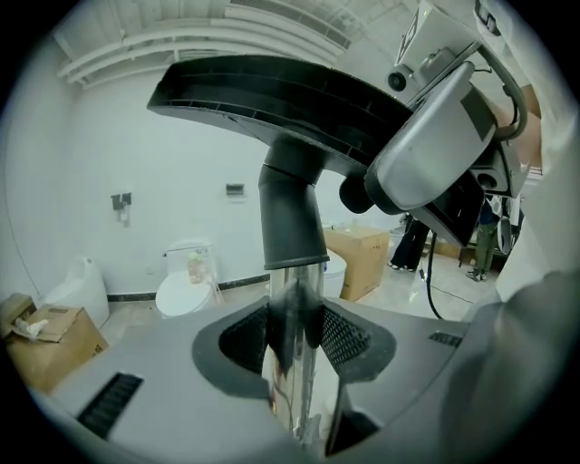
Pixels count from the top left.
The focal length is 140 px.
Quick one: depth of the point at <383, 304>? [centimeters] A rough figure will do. roughly 108 centimeters
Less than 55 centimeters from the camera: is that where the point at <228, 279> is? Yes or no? no
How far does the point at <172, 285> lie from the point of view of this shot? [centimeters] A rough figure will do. roughly 66 centimeters
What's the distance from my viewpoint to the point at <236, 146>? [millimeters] roughly 1161 millimeters
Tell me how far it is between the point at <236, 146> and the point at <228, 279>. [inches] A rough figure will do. roughly 54 inches
